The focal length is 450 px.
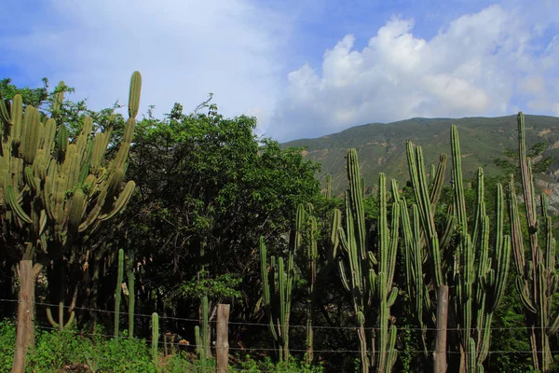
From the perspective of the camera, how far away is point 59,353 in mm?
8078

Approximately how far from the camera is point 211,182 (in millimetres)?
10852

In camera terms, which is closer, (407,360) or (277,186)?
(407,360)

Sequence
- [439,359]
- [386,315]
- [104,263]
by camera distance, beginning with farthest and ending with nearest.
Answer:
1. [104,263]
2. [386,315]
3. [439,359]

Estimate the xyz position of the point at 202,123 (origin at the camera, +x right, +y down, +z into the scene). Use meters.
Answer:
(-1.80, -1.47, 10.64)

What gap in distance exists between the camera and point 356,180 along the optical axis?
352 inches

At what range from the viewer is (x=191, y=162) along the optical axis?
10609 millimetres

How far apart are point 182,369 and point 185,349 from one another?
136 inches

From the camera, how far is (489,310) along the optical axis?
307 inches

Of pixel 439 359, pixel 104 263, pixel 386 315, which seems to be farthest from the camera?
pixel 104 263

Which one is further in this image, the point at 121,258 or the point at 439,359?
the point at 121,258

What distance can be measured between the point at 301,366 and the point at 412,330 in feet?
7.47

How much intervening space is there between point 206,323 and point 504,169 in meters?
12.1

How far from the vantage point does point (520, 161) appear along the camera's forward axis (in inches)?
359

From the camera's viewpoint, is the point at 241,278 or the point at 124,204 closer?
the point at 124,204

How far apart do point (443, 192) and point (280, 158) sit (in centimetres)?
565

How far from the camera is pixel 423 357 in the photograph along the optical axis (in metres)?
8.62

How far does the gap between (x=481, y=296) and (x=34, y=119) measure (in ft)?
26.2

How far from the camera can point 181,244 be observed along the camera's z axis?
11.2 m

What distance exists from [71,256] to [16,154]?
145 inches

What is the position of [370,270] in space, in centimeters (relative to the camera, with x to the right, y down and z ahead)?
(166, 154, 830)

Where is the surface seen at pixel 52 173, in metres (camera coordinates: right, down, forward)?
(-3.62, -0.20, 7.25)

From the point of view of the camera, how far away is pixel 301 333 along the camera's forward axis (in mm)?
10867
